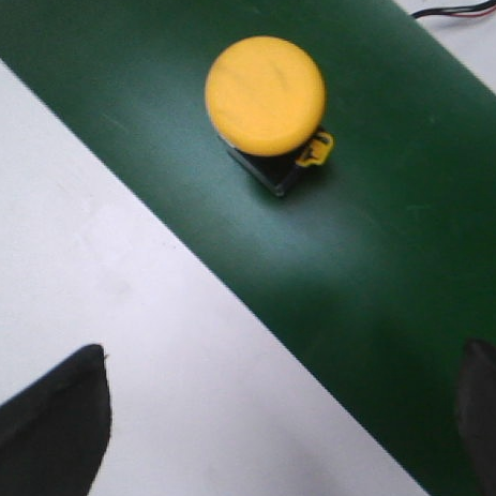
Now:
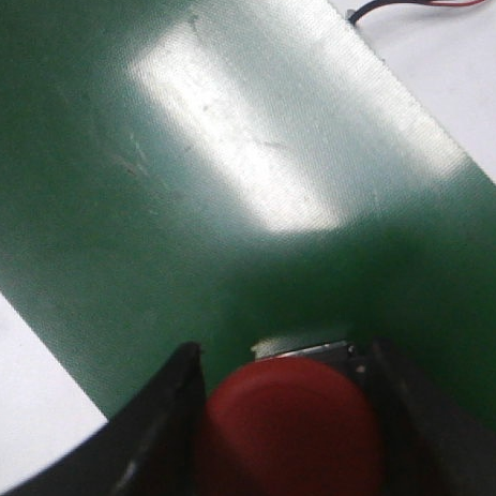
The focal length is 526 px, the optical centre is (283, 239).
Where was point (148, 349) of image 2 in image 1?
[286, 268]
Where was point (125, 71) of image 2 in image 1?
hidden
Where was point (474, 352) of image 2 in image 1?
out of view
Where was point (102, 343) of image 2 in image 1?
[250, 266]
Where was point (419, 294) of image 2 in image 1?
[486, 211]
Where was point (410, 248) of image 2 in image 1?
[476, 178]
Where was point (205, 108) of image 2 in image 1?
hidden
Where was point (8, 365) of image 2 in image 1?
[129, 322]
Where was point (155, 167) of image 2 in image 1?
hidden
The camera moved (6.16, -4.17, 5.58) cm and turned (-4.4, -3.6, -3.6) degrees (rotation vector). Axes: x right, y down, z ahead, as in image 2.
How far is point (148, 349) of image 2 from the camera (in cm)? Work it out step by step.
In image 1: (286, 268)
Lens distortion: small
With the camera's turn undone = (286, 268) rotated by (4.4, 3.6, 3.6) degrees = (319, 229)
Disparity in x = 319 − 148 = 171 px
Pixels from centre = 319 − 283 = 36 px
Depth = (focal length × move right − pixels from centre × move ahead) ÷ disparity = (526 × 6.16 − 36 × 5.58) ÷ 171 = (3240.16 − 200.88) ÷ 171 = 3039.28 ÷ 171 = 17.8 cm
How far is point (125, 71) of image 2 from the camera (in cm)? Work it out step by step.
In image 1: hidden, so can't triangulate
Depth by eye ≈ 18.2 cm
